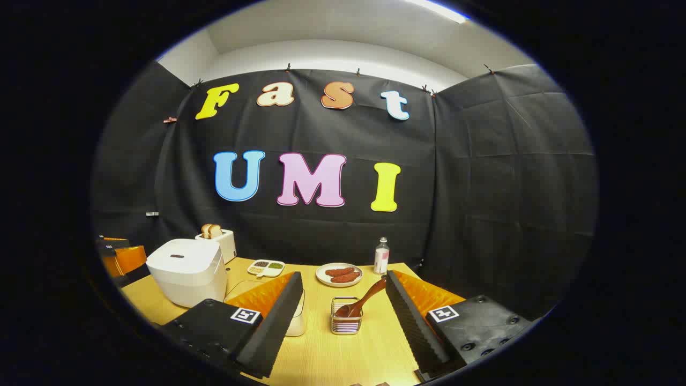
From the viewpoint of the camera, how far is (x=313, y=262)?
89.2 cm

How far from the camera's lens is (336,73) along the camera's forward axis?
0.91 meters

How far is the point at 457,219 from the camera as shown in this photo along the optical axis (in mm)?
843

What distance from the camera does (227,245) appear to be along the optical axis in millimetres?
676

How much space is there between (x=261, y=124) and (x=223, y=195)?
0.51 m

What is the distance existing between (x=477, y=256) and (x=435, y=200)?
0.50 meters

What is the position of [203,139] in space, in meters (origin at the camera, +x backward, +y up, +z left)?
(-0.735, 0.405, 0.866)

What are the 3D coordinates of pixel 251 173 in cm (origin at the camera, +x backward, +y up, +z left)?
(-83.6, 14.3, 50.6)

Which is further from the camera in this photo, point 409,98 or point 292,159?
point 409,98

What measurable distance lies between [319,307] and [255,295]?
0.47m

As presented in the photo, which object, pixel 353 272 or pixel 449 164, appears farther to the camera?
pixel 449 164

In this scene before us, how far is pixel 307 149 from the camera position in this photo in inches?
35.00

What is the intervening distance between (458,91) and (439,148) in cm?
56.3

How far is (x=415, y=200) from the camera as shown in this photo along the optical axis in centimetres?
100.5

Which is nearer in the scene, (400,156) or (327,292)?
(327,292)

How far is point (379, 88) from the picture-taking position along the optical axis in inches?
38.85

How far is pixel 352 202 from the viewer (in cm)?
93.3
